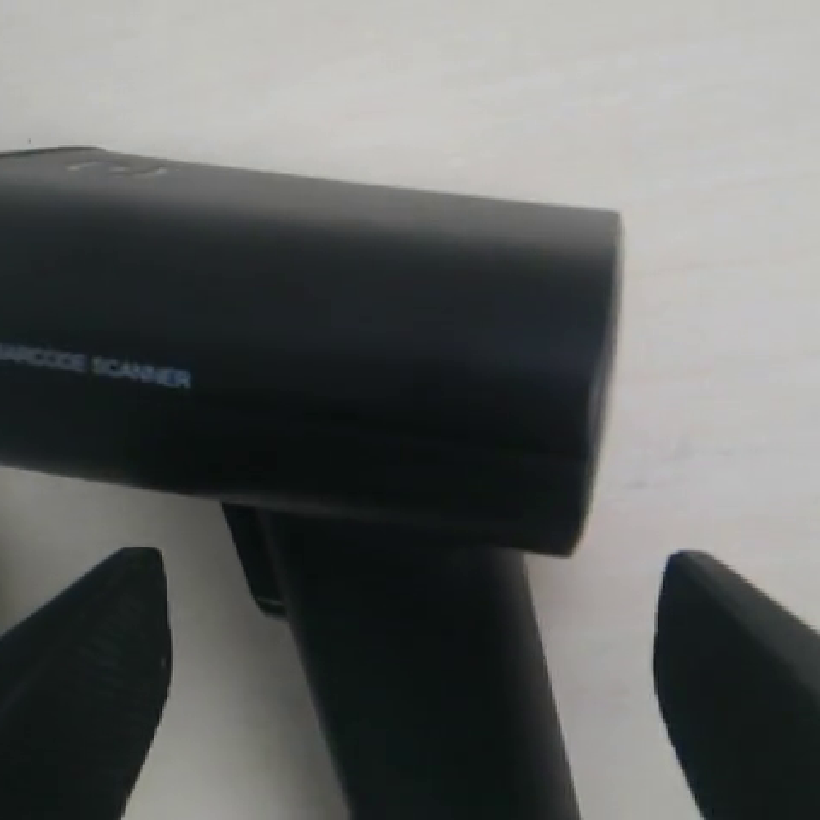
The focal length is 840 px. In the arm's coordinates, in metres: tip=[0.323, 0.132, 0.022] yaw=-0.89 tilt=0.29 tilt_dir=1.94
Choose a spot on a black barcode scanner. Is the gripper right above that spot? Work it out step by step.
Black barcode scanner: at (260, 323)
Where the gripper would land: (424, 608)
Error right in the picture ≈ -0.015 m
Error up in the picture ≈ 0.045 m
Picture right, in the arm's axes = (cos(yaw), sin(yaw)) = (cos(-0.89), sin(-0.89)) = (0.629, -0.777)
Picture up, in the arm's axes = (-sin(yaw), cos(yaw)) = (0.777, 0.629)
Move = error right × picture right + error up × picture up = -0.015 × (0.629, -0.777) + 0.045 × (0.777, 0.629) = (0.026, 0.040) m
Target = tip + move = (0.323, 0.132) + (0.026, 0.040) = (0.349, 0.172) m
Length of the move = √(0.026² + 0.040²) = 0.048 m
Lined up (within 0.02 m)? 0.048 ≥ 0.02, so no
